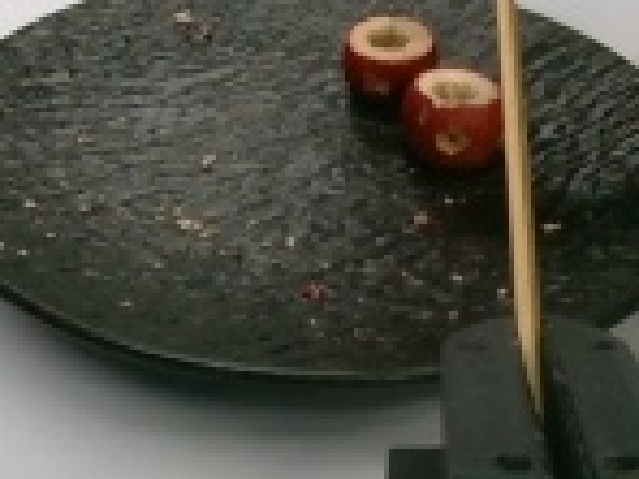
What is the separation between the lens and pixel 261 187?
26.2cm

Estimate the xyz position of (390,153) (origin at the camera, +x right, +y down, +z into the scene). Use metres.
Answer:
(0.022, -0.025, 0.278)

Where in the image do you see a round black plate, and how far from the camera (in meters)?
(166, 235), 0.240 meters

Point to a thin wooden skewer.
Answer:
[515,153]

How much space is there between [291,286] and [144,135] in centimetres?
7.8

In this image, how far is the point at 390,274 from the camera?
0.231 meters

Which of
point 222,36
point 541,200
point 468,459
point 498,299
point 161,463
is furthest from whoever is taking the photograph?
point 222,36

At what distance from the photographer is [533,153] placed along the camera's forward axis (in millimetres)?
278

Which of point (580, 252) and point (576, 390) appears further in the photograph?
point (580, 252)

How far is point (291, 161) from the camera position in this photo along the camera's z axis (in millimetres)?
274

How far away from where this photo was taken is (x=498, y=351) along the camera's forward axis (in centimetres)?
9.9

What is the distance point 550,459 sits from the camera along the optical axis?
0.283ft

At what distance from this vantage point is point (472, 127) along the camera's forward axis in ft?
0.866

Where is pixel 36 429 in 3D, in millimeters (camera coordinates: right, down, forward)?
(-59, 41, 203)

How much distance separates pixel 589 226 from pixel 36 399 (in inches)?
5.59

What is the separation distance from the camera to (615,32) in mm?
376

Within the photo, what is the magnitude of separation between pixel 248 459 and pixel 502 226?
0.097 m

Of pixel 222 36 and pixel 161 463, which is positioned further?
pixel 222 36
